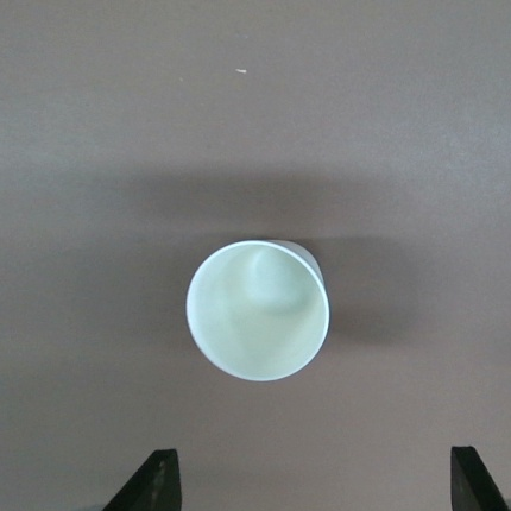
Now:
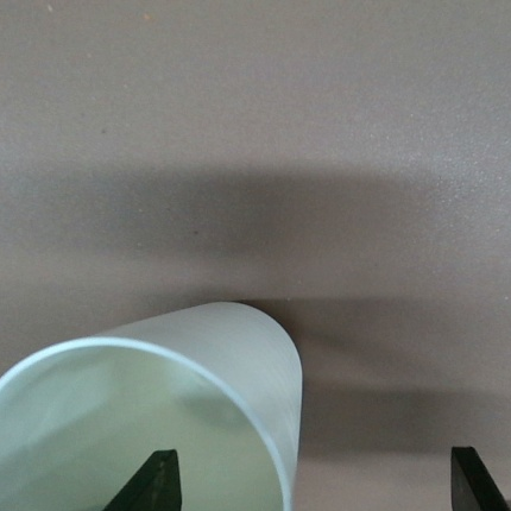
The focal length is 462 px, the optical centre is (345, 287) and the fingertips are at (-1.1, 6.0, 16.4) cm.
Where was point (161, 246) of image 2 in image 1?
[240, 210]
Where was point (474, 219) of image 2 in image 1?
[416, 193]
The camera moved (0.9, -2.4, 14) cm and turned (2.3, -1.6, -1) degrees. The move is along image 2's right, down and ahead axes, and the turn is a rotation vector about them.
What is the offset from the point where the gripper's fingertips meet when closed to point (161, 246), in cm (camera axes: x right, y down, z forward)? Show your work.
Same point in image 1: (240, 210)
Lens distortion: small
Without the rotation = (240, 210) rotated by (-2.3, 1.6, 1) degrees = (255, 228)
Disparity in x = 255 - 161 = 94 px
Pixels from centre = 255 - 345 = -90 px
Depth = (focal length × move right - pixels from centre × move ahead) / disparity = (462 × 0.9 - (-90) × 14) / 94 = (415.8 - (-1260)) / 94 = 1675.8 / 94 = 17.8 cm
Right of the camera = (x - centre x) × depth / focal length = (161 - 345) × 17.8 / 462 = -7.1 cm
Down from the camera = (y - centre y) × depth / focal length = (246 - 287) × 17.8 / 462 = -1.6 cm
From the fingertips = (right, down, depth) - fingertips = (-7.1, -1.6, 17.8) - (-1.1, 6.0, 16.4) = (-6.0, -7.6, 1.4) cm
Between the fingers? no
